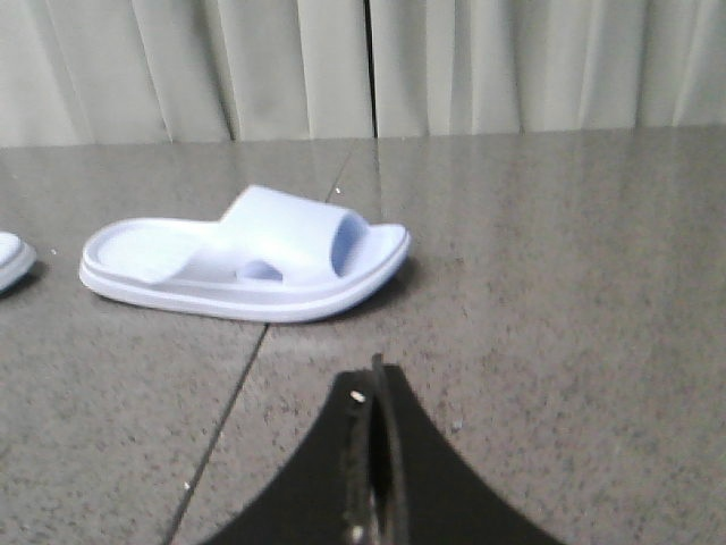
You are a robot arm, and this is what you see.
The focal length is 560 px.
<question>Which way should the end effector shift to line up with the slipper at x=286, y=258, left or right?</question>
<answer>left</answer>
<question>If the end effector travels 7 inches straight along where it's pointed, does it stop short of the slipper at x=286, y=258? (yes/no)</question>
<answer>Yes.</answer>
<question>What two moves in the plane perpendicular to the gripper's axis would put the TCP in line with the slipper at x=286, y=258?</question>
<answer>Left: 2.0 inches, down: 2.2 inches.</answer>
